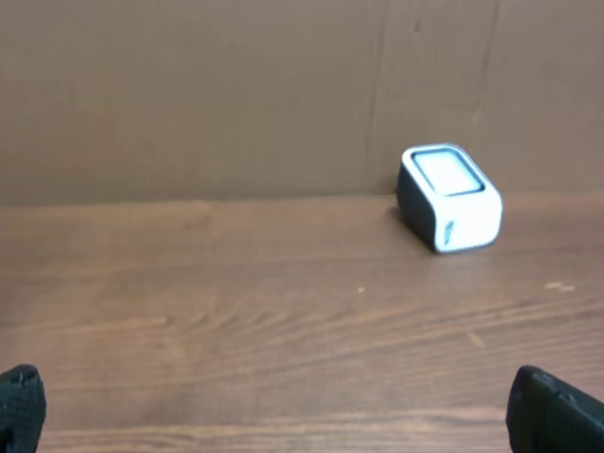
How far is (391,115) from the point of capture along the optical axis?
0.633 meters

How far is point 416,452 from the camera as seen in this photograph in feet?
1.039

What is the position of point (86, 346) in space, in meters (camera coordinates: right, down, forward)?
(-0.199, 0.110, 0.388)

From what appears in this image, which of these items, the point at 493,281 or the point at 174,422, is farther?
the point at 493,281

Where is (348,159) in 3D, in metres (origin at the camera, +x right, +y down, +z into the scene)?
(0.067, -0.099, 0.661)

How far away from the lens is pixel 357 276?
498 mm

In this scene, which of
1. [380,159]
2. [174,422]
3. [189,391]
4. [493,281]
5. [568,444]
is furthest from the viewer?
[380,159]

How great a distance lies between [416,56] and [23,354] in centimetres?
56.9

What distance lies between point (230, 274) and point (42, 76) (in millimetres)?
379

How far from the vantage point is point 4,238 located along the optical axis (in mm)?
542

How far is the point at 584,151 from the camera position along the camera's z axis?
0.690 metres

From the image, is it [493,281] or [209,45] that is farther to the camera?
[209,45]

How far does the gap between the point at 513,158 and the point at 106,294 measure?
59.8 centimetres

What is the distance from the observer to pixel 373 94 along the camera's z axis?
615mm

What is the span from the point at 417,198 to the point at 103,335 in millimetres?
388

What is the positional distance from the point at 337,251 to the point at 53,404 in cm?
33.7

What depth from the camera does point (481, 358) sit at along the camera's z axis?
1.304 ft

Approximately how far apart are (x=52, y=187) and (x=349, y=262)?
466mm

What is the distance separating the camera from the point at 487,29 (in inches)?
23.12

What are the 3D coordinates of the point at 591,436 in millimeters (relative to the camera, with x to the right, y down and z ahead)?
(41, 30, 64)

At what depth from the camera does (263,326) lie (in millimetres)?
422

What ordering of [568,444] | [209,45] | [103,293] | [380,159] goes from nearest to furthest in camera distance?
[568,444]
[103,293]
[209,45]
[380,159]
